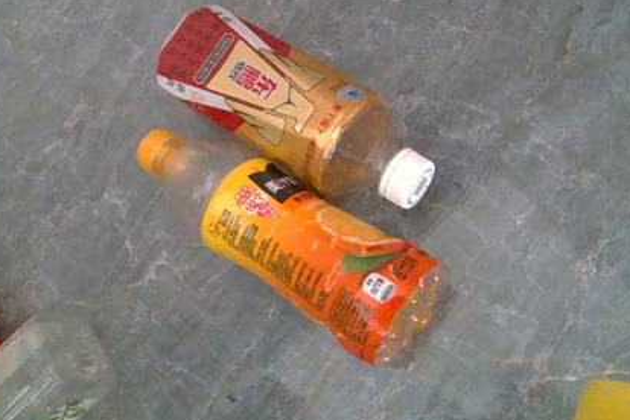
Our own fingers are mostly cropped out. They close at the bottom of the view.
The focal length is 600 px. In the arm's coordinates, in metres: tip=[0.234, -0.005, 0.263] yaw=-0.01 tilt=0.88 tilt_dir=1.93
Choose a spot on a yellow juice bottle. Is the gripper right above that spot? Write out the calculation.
Yellow juice bottle: at (317, 264)
Spot straight below the gripper: (469, 398)
Gap right in the picture ≈ -0.060 m
Gap up in the picture ≈ 0.063 m
Picture right, in the arm's axes = (cos(yaw), sin(yaw)) = (cos(-0.01), sin(-0.01)) = (1.000, -0.010)
Picture up, in the arm's axes = (-sin(yaw), cos(yaw)) = (0.010, 1.000)
Move = gap right · picture right + gap up · picture up = -0.060 · (1.000, -0.010) + 0.063 · (0.010, 1.000) = (-0.059, 0.064) m
Target = tip + move = (0.234, -0.005) + (-0.059, 0.064) = (0.175, 0.059) m
Length of the move = √((-0.059)² + 0.064²) = 0.087 m
Lined up (within 0.02 m)? 0.087 ≥ 0.02, so no
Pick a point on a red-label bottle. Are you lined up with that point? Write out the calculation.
Red-label bottle: at (271, 96)
Spot straight below the gripper: (469, 398)
Gap right in the picture ≈ -0.083 m
Gap up in the picture ≈ 0.160 m
Picture right, in the arm's axes = (cos(yaw), sin(yaw)) = (cos(-0.01), sin(-0.01)) = (1.000, -0.010)
Picture up, in the arm's axes = (-sin(yaw), cos(yaw)) = (0.010, 1.000)
Move = gap right · picture right + gap up · picture up = -0.083 · (1.000, -0.010) + 0.160 · (0.010, 1.000) = (-0.081, 0.161) m
Target = tip + move = (0.234, -0.005) + (-0.081, 0.161) = (0.153, 0.156) m
Length of the move = √((-0.081)² + 0.161²) = 0.180 m
Lined up (within 0.02 m)? 0.180 ≥ 0.02, so no
